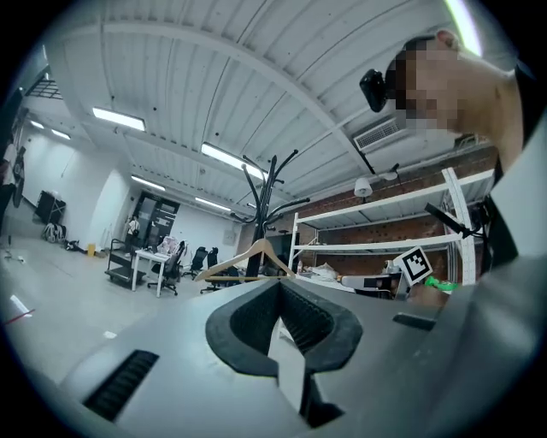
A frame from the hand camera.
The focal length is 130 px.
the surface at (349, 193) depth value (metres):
2.15
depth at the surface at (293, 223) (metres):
3.21
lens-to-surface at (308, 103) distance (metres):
1.04
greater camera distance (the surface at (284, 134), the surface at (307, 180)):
surface at (307, 180)
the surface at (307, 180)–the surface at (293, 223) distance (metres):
1.12
